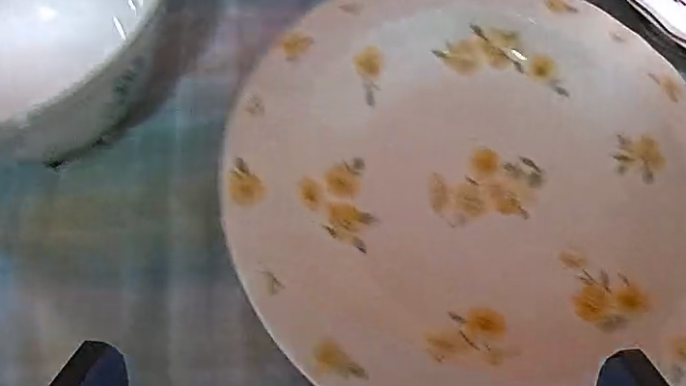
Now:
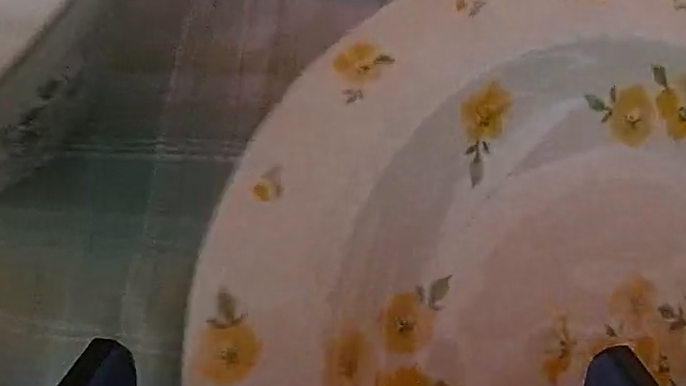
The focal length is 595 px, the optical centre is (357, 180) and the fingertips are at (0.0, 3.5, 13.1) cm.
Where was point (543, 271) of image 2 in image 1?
[422, 149]
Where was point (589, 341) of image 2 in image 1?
[458, 188]
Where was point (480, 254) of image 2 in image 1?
[380, 141]
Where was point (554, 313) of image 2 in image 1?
[432, 172]
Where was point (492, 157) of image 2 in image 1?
[378, 89]
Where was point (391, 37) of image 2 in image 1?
[308, 29]
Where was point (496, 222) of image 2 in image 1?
[387, 123]
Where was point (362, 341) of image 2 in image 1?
[317, 185]
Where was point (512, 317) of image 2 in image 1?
[407, 175]
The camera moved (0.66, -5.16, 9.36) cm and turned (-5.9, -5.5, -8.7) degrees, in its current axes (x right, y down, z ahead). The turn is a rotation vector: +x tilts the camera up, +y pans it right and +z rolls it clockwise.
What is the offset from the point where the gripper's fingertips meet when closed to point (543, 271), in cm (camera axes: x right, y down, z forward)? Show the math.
Same point in image 1: (422, 149)
Lens distortion: small
With the camera's turn undone = (422, 149) rotated by (5.9, 5.5, 8.7) degrees = (490, 101)
Shift in y = 101 − 271 = -170 px
Pixels from centre = 101 − 180 = -79 px
Depth = (focal length × move down − pixels from centre × move ahead) / shift = (595 × (-5.16) − (-79) × 9.36) / (-170) = (-3070.2 − (-739.44)) / (-170) = -2330.76 / (-170) = 13.7 cm
Right of the camera ≈ 4.5 cm
Down from the camera ≈ 2.2 cm
From the fingertips = (right, down, depth) − fingertips = (4.5, 2.2, 13.7) − (0.0, 3.5, 13.1) = (4.5, -1.3, 0.6) cm
Between the fingers? maybe
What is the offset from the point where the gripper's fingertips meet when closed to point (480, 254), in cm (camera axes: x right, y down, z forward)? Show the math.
Same point in image 1: (380, 141)
Lens distortion: small
With the camera's turn undone = (380, 141) rotated by (5.9, 5.5, 8.7) degrees = (449, 87)
Shift in y = 87 − 254 = -167 px
Pixels from centre = 87 − 180 = -93 px
Depth = (focal length × move down − pixels from centre × move ahead) / shift = (595 × (-5.16) − (-93) × 9.36) / (-167) = (-3070.2 − (-870.48)) / (-167) = -2199.72 / (-167) = 13.2 cm
Right of the camera = (x − centre x) × depth / focal length = (480 − 357) × 13.2 / 595 = 2.7 cm
Down from the camera = (y − centre y) × depth / focal length = (254 − 180) × 13.2 / 595 = 1.6 cm
From the fingertips = (right, down, depth) − fingertips = (2.7, 1.6, 13.2) − (0.0, 3.5, 13.1) = (2.7, -1.9, 0.1) cm
Between the fingers? maybe
